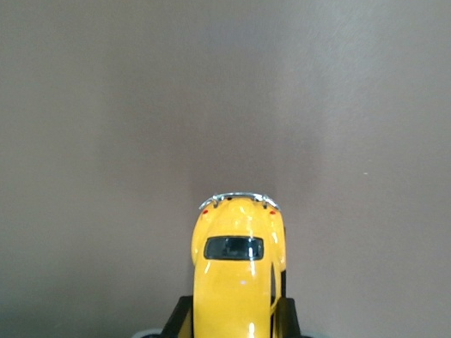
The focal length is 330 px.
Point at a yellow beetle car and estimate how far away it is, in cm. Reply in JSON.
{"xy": [238, 239], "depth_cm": 14.8}
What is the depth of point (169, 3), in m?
0.21
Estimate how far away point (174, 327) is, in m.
0.13
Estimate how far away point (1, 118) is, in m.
0.22
